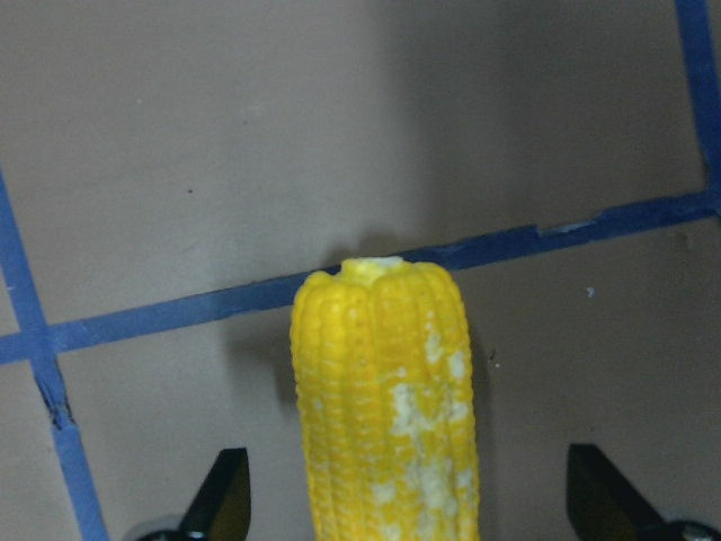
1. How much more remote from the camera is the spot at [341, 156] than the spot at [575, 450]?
Roughly 0.030 meters.
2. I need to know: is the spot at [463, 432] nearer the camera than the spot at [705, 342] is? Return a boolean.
True
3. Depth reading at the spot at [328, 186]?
Roughly 0.172 meters.
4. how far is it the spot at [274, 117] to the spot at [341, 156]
Roughly 0.025 meters.
